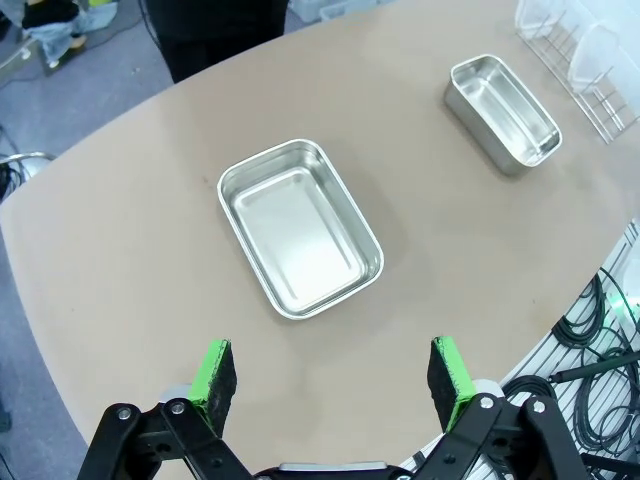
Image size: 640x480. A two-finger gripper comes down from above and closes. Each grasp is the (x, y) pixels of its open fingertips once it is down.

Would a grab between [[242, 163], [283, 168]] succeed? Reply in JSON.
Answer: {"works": false, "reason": "slips"}

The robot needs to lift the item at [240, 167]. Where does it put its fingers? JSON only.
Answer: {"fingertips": [[323, 214], [356, 188]]}

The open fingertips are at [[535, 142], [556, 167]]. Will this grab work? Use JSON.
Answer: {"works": true}

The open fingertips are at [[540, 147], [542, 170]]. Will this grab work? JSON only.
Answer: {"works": false, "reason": "off_balance"}

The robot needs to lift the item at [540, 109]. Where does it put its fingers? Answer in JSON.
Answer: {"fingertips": [[531, 151], [547, 168]]}

